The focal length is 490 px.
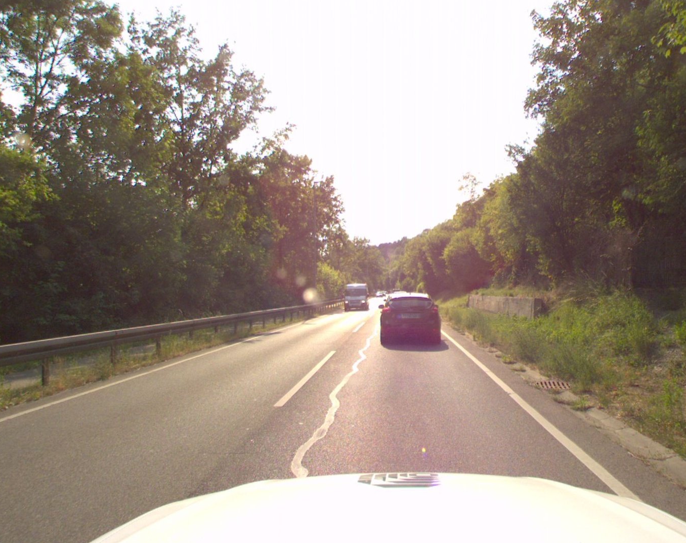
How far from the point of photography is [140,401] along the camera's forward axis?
7.19 meters

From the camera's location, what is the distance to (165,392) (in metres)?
7.80

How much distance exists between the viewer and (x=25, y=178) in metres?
11.5

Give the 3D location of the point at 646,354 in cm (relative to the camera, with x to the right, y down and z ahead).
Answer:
(557, 149, 839)

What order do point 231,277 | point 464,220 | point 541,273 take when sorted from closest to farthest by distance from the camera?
point 541,273 < point 231,277 < point 464,220

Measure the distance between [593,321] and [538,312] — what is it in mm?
5140

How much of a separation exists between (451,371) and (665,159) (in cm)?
761

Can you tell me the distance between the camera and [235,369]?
1003 centimetres

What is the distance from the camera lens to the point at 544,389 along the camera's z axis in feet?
23.6

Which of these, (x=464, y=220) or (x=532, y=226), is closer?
(x=532, y=226)

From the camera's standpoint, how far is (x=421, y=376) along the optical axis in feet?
27.9

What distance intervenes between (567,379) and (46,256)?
52.4ft

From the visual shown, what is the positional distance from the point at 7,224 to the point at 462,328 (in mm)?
14335

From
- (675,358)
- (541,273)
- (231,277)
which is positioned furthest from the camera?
(231,277)

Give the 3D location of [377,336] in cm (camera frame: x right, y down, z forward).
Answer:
(125, 216, 1637)

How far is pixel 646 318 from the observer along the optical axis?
9767 mm

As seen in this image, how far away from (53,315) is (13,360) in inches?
329

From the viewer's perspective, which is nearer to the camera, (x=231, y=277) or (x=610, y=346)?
(x=610, y=346)

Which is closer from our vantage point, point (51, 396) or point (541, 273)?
point (51, 396)

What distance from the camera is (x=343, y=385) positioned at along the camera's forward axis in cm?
786

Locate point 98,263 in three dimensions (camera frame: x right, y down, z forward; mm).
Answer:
(-7689, -238, 16625)

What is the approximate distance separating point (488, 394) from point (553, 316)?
29.9 ft

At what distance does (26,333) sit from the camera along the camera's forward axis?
1812cm
